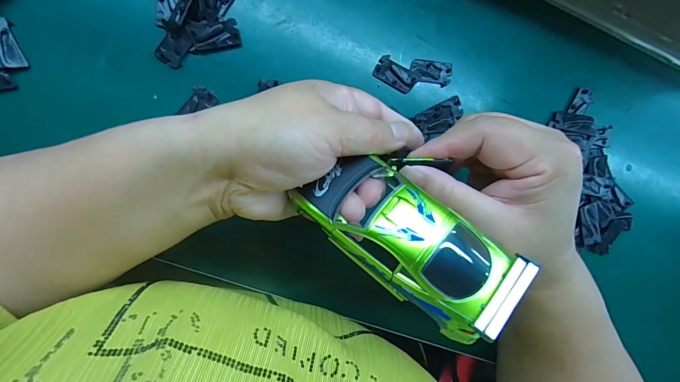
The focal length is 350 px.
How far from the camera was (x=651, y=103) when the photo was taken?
308 mm

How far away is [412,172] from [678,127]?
28.6cm

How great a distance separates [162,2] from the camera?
0.247 metres

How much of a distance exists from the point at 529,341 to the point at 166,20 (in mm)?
336

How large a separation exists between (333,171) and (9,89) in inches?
9.07

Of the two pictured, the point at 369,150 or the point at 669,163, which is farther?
the point at 669,163

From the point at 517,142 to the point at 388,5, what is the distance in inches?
6.26

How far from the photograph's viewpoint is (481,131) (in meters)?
0.188

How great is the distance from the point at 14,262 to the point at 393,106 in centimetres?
25.5

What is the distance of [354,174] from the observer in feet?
0.655

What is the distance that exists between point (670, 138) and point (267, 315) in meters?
0.375

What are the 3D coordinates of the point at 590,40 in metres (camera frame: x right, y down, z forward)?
(0.213, -0.128, 0.299)

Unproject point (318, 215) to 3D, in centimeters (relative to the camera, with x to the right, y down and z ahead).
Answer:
(-1.2, 1.3, 19.1)

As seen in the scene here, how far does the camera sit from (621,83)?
0.991 ft

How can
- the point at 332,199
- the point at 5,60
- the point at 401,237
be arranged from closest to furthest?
the point at 401,237
the point at 332,199
the point at 5,60

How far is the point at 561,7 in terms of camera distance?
11.65 inches

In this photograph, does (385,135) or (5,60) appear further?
(5,60)

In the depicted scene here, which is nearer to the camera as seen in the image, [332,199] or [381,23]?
[332,199]

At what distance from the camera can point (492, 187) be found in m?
0.198

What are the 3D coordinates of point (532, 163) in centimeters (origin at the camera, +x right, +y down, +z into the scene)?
(9.9, -1.4, 18.1)

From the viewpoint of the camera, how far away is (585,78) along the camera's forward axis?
0.982ft

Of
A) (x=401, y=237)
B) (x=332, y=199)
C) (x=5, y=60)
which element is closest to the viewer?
(x=401, y=237)

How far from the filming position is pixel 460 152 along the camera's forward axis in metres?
0.197
